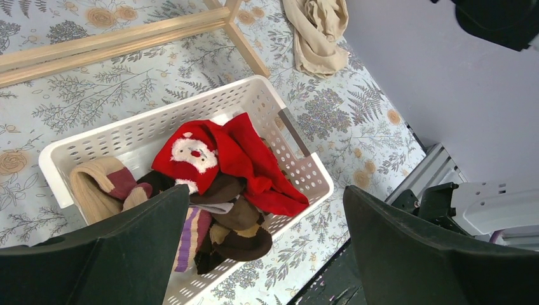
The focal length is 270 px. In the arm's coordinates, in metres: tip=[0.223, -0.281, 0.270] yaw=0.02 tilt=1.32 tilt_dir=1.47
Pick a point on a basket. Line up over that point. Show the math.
Basket: at (127, 136)
Spot straight below the gripper: (193, 236)
Offset right in the image: about -0.092 m
Offset up in the image: about 0.112 m
Image right, in the arm's axes = (cos(yaw), sin(yaw)) = (cos(0.02), sin(0.02)) = (1.000, 0.020)
Image up, in the arm's axes = (-sin(yaw), cos(yaw)) = (-0.020, 1.000)
Move = offset right * image right + offset up * image up = -0.092 * (1.000, 0.020) + 0.112 * (-0.020, 1.000) = (-0.094, 0.110) m
Target = tip + move = (0.223, -0.281) + (-0.094, 0.110) = (0.129, -0.171) m
Distance to move = sqrt((-0.094)^2 + 0.110^2) = 0.145 m
Lined up before moving (within 0.02 m)? 0.145 >= 0.02, so no
